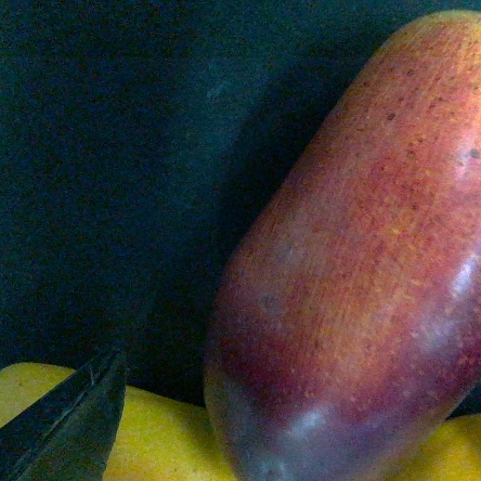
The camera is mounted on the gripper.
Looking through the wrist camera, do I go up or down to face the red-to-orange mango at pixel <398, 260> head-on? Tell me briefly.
Up, in its own frame.
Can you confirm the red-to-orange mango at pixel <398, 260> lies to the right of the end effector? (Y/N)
Y
